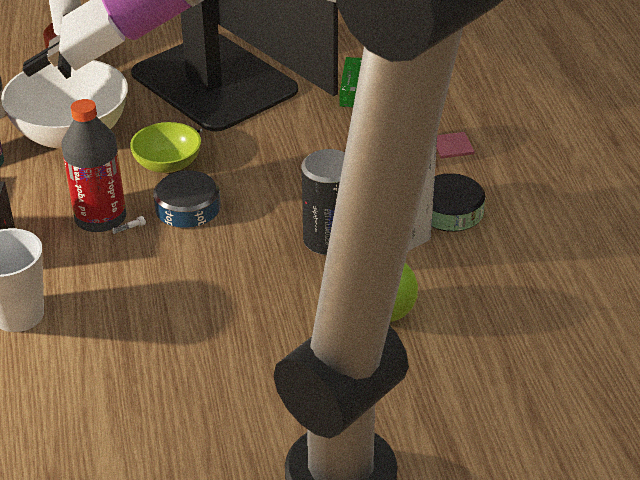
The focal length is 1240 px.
**Question:** What is the distance between the camera and the can seen at (187, 199)?
**Answer:** 1.58 m

**Question:** Can you tell if the spot at pixel (344, 90) is closer to the camera than the spot at pixel (9, 276)? True or false?
**Answer:** False

**Question:** Give me the depth of the bowl seen at (166, 146).
**Answer:** 1.72 m

**Question:** Can you tell me whether the spot at pixel (305, 66) or the spot at pixel (506, 449) is closer to the camera?
**Answer:** The spot at pixel (506, 449)

**Question:** Depth to the tile seen at (453, 145), please.
**Answer:** 1.72 m

